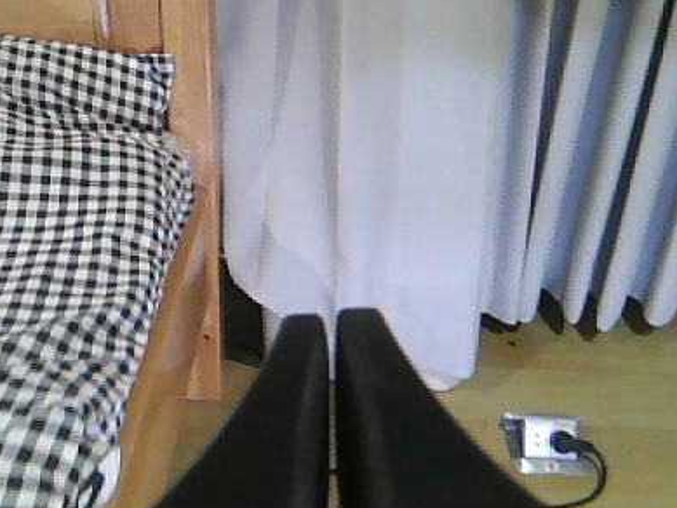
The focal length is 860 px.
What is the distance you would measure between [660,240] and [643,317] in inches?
7.41

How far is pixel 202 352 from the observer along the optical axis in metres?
1.353

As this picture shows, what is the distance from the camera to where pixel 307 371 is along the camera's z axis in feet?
0.328

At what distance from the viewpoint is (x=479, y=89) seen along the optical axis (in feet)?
3.929

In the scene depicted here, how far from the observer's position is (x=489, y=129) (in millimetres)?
1225

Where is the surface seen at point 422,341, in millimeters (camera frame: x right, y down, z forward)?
(130, 136, 1378)

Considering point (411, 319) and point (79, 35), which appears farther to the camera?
point (411, 319)

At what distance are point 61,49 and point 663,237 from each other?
1.030 meters

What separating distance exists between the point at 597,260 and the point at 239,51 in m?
0.742

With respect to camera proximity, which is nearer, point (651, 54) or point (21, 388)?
point (21, 388)

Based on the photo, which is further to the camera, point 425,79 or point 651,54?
point 651,54

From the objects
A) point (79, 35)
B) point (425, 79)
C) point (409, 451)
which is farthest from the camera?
point (425, 79)

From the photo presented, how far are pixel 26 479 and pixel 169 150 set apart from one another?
572 mm

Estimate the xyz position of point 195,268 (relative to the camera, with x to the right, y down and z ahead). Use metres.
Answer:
(-0.185, 0.019, 1.129)

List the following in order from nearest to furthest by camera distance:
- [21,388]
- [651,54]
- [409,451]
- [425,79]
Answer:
[409,451], [21,388], [425,79], [651,54]

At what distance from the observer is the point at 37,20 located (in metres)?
1.067

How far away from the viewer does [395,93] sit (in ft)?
3.943

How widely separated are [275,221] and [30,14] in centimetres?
44.0

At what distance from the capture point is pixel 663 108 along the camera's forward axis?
132.4 centimetres

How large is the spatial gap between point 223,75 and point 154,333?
0.437 m

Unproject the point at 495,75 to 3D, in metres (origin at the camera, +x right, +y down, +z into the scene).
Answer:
(0.219, -0.248, 1.190)

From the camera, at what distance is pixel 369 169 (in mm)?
1233

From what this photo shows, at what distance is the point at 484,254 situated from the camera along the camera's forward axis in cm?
132.1
